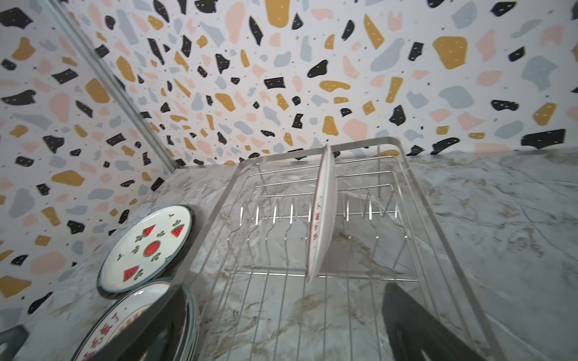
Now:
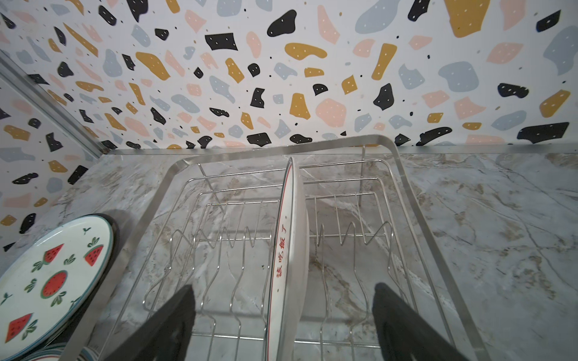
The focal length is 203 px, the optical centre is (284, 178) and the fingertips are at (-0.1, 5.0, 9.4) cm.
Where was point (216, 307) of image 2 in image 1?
[267, 264]
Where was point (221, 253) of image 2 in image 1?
[269, 230]
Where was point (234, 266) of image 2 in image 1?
[279, 238]
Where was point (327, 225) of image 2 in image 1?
[351, 206]
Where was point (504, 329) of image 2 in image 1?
[497, 277]
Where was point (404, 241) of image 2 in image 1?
[415, 220]
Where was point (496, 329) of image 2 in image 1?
[490, 277]
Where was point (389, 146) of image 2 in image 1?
[397, 143]
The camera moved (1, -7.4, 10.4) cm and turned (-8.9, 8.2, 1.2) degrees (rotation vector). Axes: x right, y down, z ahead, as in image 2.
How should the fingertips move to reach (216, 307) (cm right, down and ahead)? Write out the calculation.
In image 1: (267, 264)
Lens distortion: small
Corrected for the turn = (267, 264) rotated by (8.9, -8.2, -1.2) degrees = (240, 231)
Shift in y = 231 − 307 = -76 px
Pixels from centre = 231 − 178 = 53 px
Depth = (focal length × move down − pixels from centre × move ahead) / shift = (203 × (-7.4) − 53 × 10.4) / (-76) = (-1502.2 − 551.2) / (-76) = -2053.4 / (-76) = 27.0 cm
Right of the camera ≈ -9.1 cm
Down from the camera ≈ 16.1 cm
Offset = (right, down, depth) − fingertips = (-9.1, 16.1, 27.0) − (-0.1, 5.0, 9.4) = (-9.0, 11.1, 17.6) cm
Would the fingertips close on that exact spot? no
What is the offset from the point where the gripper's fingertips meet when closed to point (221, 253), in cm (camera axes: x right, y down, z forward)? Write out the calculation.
In image 1: (269, 230)
Lens distortion: small
Corrected for the turn = (269, 230) rotated by (8.9, -8.2, -1.2) degrees = (241, 199)
Shift in y = 199 − 253 = -54 px
Pixels from centre = 199 − 178 = 21 px
Depth = (focal length × move down − pixels from centre × move ahead) / shift = (203 × (-7.4) − 21 × 10.4) / (-54) = (-1502.2 − 218.4) / (-54) = -1720.6 / (-54) = 31.9 cm
Right of the camera ≈ -10.0 cm
Down from the camera ≈ 11.0 cm
Offset = (right, down, depth) − fingertips = (-10.0, 11.0, 31.9) − (-0.1, 5.0, 9.4) = (-9.9, 6.0, 22.5) cm
Would the fingertips close on that exact spot? no
